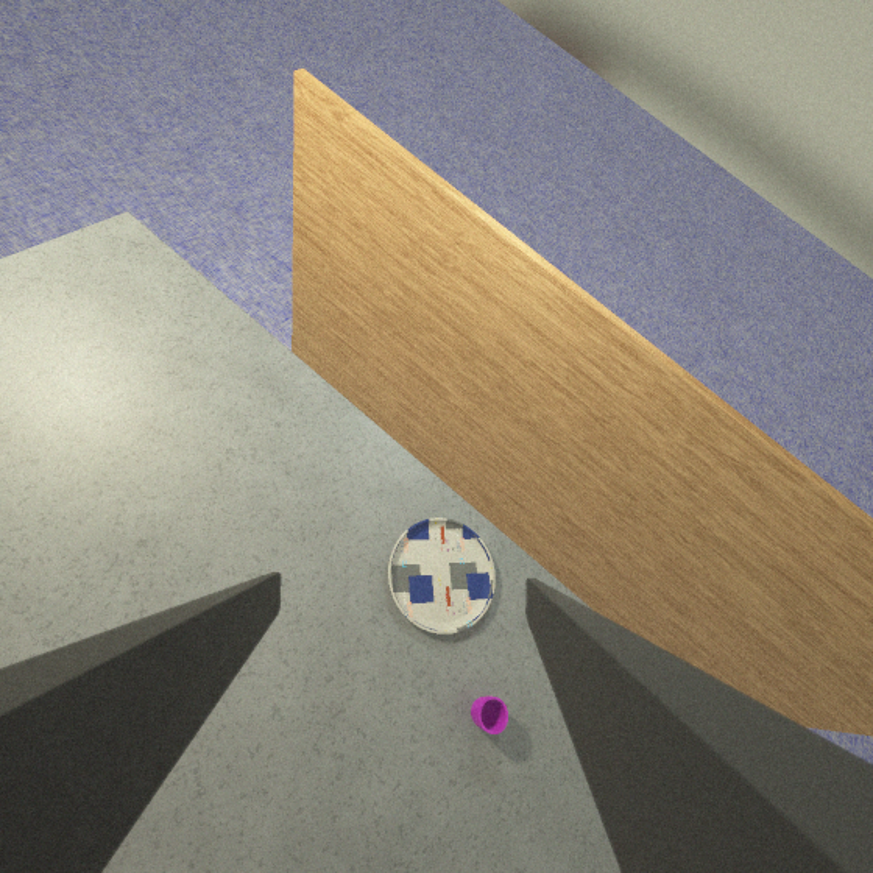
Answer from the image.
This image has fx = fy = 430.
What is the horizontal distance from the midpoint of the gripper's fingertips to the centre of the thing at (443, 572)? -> about 14.6 centimetres
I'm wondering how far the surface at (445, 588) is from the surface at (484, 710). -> about 13.0 centimetres
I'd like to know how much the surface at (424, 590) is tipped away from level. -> about 0°
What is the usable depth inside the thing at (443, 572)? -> about 0.7 centimetres
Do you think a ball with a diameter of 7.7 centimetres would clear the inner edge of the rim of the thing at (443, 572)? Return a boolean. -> true
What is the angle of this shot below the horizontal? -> about 58°
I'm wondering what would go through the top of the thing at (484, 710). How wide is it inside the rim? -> about 2.8 centimetres
